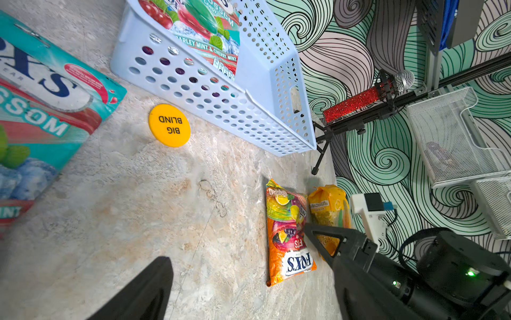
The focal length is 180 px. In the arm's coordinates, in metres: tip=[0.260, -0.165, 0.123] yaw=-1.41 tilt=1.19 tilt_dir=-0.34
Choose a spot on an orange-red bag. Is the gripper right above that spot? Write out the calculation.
Orange-red bag: pixel (291, 260)
Going straight down, the gripper lands at: (152, 264)
Gap right in the picture ≈ 0.217 m
Gap up in the picture ≈ 0.004 m
Picture right, in the arm's axes = (cos(yaw), sin(yaw)) = (cos(-1.41), sin(-1.41)) = (0.160, -0.987)
Picture up, in the arm's axes = (-sin(yaw), cos(yaw)) = (0.987, 0.160)
Move = gap right × picture right + gap up × picture up = 0.217 × (0.160, -0.987) + 0.004 × (0.987, 0.160) = (0.039, -0.214) m
Goal = tip + move = (0.260, -0.165) + (0.039, -0.214) = (0.299, -0.379) m
Distance to move = √(0.039² + (-0.214)²) = 0.218 m
Lined up (within 0.02 m)? 0.218 ≥ 0.02, so no
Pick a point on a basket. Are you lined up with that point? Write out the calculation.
Basket: pixel (258, 107)
Going straight down, the gripper lands at: (152, 264)
Gap right in the picture ≈ 0.057 m
Gap up in the picture ≈ 0.168 m
Picture right, in the arm's axes = (cos(yaw), sin(yaw)) = (cos(-1.41), sin(-1.41)) = (0.160, -0.987)
Picture up, in the arm's axes = (-sin(yaw), cos(yaw)) = (0.987, 0.160)
Move = gap right × picture right + gap up × picture up = 0.057 × (0.160, -0.987) + 0.168 × (0.987, 0.160) = (0.175, -0.029) m
Goal = tip + move = (0.260, -0.165) + (0.175, -0.029) = (0.435, -0.194) m
Distance to move = √(0.175² + (-0.029)²) = 0.177 m
Lined up (within 0.02 m)? 0.177 ≥ 0.02, so no
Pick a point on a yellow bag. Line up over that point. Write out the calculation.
Yellow bag: pixel (329, 203)
Going straight down, the gripper lands at: (152, 264)
Gap right in the picture ≈ 0.375 m
Gap up in the picture ≈ 0.122 m
Picture right, in the arm's axes = (cos(yaw), sin(yaw)) = (cos(-1.41), sin(-1.41)) = (0.160, -0.987)
Picture up, in the arm's axes = (-sin(yaw), cos(yaw)) = (0.987, 0.160)
Move = gap right × picture right + gap up × picture up = 0.375 × (0.160, -0.987) + 0.122 × (0.987, 0.160) = (0.180, -0.351) m
Goal = tip + move = (0.260, -0.165) + (0.180, -0.351) = (0.440, -0.516) m
Distance to move = √(0.180² + (-0.351)²) = 0.394 m
Lined up already (within 0.02 m)? 0.394 ≥ 0.02, so no
